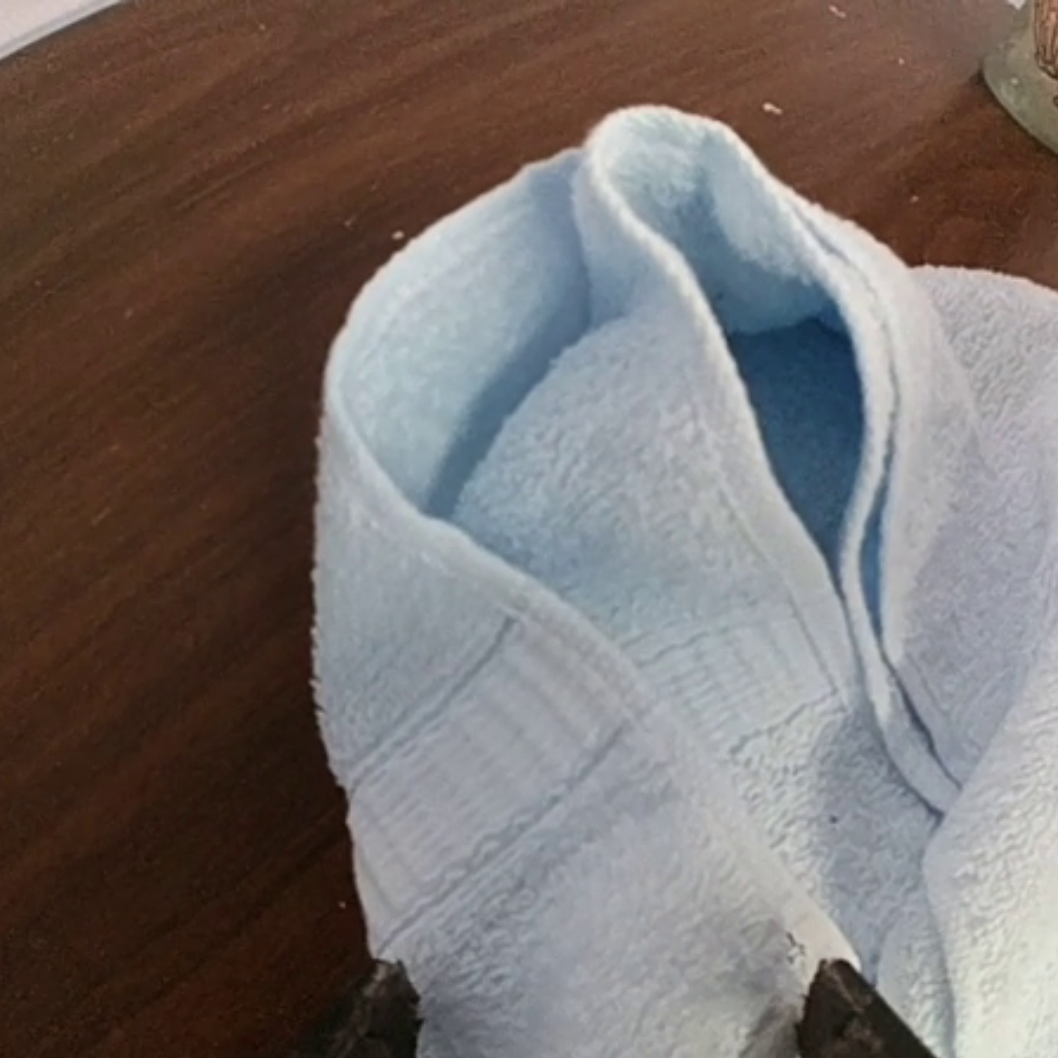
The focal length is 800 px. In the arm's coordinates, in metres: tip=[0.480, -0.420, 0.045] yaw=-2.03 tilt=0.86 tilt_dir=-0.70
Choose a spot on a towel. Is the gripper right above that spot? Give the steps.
Towel: at (763, 633)
Spot straight below the gripper: (606, 1004)
Gap right in the image: about 0.028 m
Gap up in the image: about 0.056 m
Image right, in the arm's axes = (cos(yaw), sin(yaw)) = (cos(-2.03), sin(-2.03)) = (-0.443, -0.896)
Image up, in the arm's axes = (-sin(yaw), cos(yaw)) = (0.896, -0.443)
Move = gap right * image right + gap up * image up = 0.028 * (-0.443, -0.896) + 0.056 * (0.896, -0.443) = (0.038, -0.050) m
New position = tip + move = (0.480, -0.420) + (0.038, -0.050) = (0.518, -0.470) m
Distance to move = sqrt(0.038^2 + (-0.050)^2) = 0.063 m
Lined up (within 0.02 m)? 0.063 >= 0.02, so no
